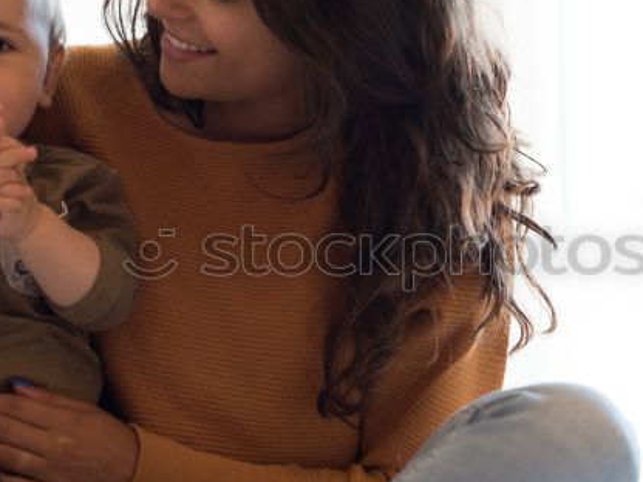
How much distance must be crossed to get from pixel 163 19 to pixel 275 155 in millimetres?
189

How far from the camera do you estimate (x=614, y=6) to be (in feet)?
10.6

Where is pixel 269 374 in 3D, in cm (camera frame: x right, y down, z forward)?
(-5, 13, 144)

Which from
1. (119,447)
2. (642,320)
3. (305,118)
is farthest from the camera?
(642,320)

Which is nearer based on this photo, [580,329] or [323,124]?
[323,124]

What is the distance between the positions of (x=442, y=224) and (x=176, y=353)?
306 millimetres

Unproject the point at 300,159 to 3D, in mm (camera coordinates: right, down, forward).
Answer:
(-22, -86, 1522)

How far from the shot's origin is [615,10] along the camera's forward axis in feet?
10.6

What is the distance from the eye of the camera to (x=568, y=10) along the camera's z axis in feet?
10.8

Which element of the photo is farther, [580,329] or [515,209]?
[580,329]

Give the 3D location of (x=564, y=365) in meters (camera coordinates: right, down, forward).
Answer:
(0.55, 0.28, 3.22)

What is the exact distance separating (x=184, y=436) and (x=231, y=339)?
0.11 m

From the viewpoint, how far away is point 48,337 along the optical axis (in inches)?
52.5

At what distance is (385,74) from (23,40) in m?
0.37

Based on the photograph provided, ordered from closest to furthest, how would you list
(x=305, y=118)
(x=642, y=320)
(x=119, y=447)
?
(x=119, y=447) → (x=305, y=118) → (x=642, y=320)

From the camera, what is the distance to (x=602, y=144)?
10.6 ft

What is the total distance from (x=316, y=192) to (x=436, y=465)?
49 centimetres

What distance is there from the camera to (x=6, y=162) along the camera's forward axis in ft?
3.91

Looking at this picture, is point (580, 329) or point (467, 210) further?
point (580, 329)

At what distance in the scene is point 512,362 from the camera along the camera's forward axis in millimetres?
3230

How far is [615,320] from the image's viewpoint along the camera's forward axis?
3196mm

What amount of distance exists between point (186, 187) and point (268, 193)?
0.09 meters

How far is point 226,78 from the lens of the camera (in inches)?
56.9
